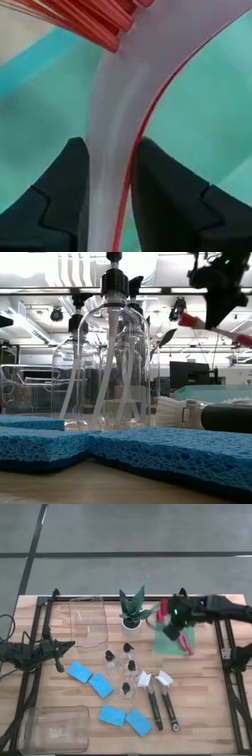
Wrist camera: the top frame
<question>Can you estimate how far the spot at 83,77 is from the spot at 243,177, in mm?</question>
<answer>My estimate is 162 millimetres.</answer>
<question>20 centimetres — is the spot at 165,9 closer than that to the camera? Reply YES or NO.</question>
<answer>YES</answer>
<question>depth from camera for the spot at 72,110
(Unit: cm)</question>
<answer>Depth: 30.3 centimetres.</answer>
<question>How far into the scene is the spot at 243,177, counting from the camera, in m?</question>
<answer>Close to 0.336 metres.</answer>
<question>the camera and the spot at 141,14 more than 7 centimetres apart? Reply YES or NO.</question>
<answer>YES</answer>
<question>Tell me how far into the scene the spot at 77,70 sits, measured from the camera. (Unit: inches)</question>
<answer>About 12.0 inches.</answer>
